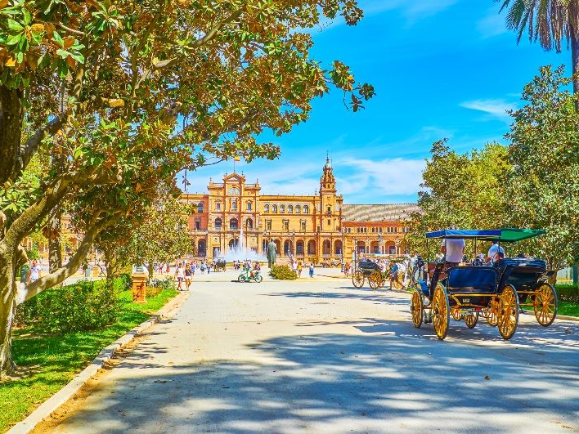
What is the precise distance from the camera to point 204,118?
10022mm

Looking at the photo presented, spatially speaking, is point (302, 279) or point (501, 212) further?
point (302, 279)

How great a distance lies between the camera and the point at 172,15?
867 cm

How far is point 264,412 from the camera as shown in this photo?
19.5ft

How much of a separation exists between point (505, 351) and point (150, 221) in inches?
698

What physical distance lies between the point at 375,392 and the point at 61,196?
5097 mm

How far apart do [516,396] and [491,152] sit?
4722 cm

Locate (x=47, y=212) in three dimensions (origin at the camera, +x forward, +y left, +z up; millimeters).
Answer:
(8156, 3512, 59)

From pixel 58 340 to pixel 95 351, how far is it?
1737 mm

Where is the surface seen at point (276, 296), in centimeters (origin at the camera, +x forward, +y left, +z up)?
(2558, 61, -361)

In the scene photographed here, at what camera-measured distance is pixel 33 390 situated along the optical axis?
6.98 meters

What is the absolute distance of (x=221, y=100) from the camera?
9349mm

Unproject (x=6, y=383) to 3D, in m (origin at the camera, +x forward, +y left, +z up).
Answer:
(7.42, 3.72, -2.20)

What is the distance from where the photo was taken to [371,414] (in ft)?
19.0

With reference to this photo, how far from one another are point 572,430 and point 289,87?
7.04 meters

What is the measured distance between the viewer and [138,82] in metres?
9.18

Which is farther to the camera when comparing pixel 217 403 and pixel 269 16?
pixel 269 16

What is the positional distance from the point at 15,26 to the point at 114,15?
88.5 inches

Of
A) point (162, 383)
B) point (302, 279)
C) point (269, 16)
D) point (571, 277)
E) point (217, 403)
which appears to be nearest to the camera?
point (217, 403)

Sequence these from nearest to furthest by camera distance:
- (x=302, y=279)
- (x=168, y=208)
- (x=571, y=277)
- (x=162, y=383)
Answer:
(x=162, y=383)
(x=168, y=208)
(x=571, y=277)
(x=302, y=279)

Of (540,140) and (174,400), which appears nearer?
(174,400)

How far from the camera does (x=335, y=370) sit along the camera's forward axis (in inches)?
319

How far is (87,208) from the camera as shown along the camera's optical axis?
11.4 meters
